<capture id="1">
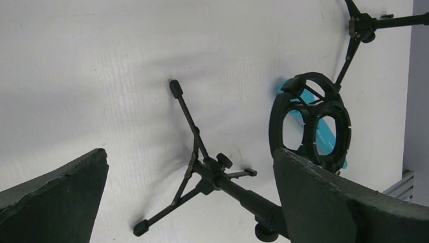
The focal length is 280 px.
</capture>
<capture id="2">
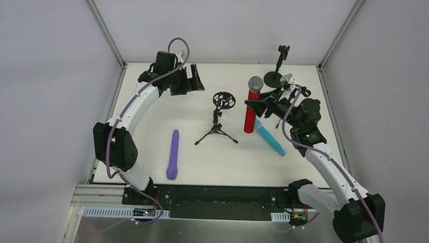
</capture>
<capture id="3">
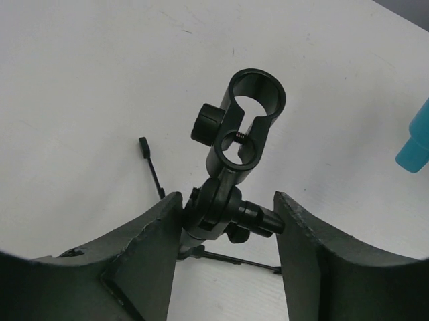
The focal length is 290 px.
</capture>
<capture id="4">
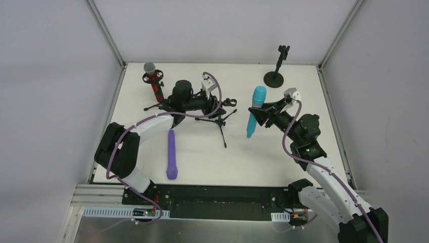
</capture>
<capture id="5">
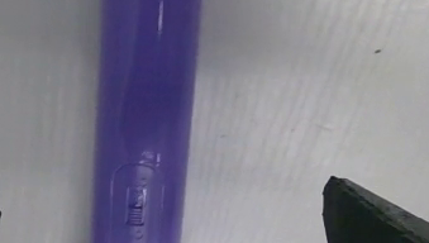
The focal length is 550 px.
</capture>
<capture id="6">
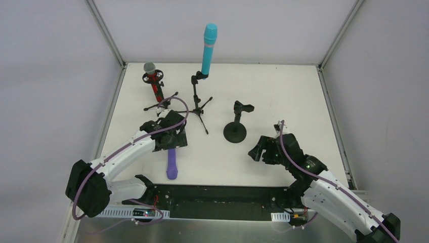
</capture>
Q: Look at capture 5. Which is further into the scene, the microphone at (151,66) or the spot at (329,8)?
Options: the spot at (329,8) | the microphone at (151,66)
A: the spot at (329,8)
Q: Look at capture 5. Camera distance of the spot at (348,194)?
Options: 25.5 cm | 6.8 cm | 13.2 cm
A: 13.2 cm
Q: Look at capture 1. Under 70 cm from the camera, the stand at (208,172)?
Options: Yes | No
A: Yes
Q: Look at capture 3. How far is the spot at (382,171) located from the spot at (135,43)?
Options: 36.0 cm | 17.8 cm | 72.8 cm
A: 36.0 cm
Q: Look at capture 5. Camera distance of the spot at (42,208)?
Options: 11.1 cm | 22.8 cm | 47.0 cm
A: 22.8 cm
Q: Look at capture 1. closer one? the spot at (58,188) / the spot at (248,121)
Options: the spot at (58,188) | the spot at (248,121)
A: the spot at (58,188)
